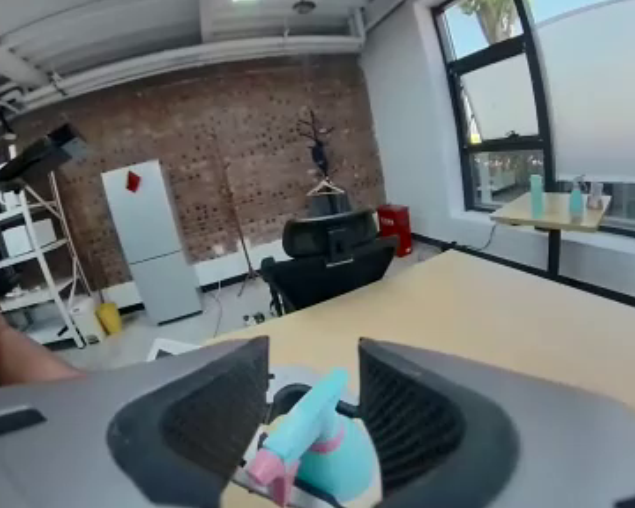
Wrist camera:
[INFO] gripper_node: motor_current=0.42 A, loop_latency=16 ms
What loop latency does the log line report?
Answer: The log line reports a loop latency of 16 ms.
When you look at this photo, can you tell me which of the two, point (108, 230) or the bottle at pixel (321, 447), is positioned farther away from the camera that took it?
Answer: point (108, 230)
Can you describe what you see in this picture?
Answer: Your gripper is over a teal and pink spray bottle at a light wooden table, in a room with a brick wall, a black office chair, a pale refrigerator, white shelves and large windows.
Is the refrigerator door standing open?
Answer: No, it's closed.
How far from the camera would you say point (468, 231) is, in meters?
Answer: 2.48 meters
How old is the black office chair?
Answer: I can't tell the chair's age from a photo.
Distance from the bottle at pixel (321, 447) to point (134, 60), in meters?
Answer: 3.06 meters
